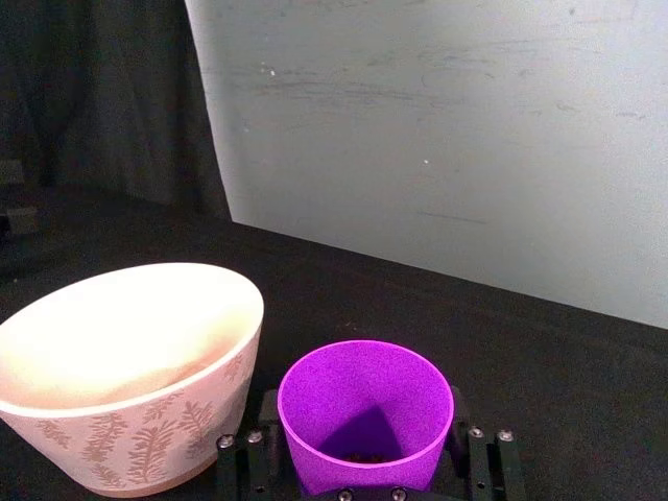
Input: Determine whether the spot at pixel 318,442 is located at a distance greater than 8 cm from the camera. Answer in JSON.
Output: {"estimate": true}
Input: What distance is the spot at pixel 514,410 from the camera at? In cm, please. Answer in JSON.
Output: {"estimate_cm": 24.8}
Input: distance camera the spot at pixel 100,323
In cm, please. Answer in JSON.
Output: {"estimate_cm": 25.4}
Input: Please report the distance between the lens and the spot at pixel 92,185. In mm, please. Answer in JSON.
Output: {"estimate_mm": 816}
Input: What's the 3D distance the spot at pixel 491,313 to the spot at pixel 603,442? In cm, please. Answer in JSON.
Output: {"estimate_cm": 12.6}
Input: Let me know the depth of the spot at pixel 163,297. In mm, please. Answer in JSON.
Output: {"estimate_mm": 268}
